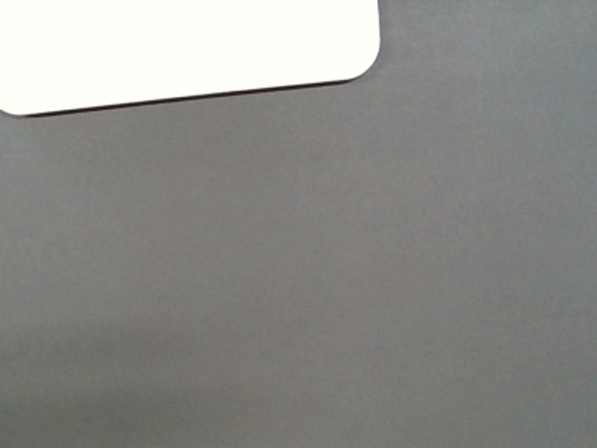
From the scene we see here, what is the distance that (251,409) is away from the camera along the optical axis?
2.063ft

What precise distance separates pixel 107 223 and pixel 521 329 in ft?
1.435

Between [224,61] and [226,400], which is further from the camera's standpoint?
[226,400]

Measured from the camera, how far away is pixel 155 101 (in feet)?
1.896

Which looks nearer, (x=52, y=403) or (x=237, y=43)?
(x=237, y=43)

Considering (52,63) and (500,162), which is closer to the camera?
(52,63)

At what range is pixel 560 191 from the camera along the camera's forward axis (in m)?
0.619

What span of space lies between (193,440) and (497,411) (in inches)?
12.92

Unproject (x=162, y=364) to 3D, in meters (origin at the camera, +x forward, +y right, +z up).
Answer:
(0.614, -0.142, -0.147)

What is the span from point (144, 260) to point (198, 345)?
0.104 m

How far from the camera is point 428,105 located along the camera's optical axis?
0.596 m

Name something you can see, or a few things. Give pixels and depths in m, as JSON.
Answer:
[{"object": "tray", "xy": [173, 2], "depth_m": 0.563}]

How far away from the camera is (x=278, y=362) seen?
624 millimetres

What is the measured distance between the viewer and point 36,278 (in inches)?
23.30

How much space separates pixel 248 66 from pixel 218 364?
0.299 metres

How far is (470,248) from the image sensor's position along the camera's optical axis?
2.033ft

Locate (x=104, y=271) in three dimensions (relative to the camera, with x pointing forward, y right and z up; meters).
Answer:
(0.596, -0.196, -0.048)

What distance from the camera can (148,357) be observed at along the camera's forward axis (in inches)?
24.11
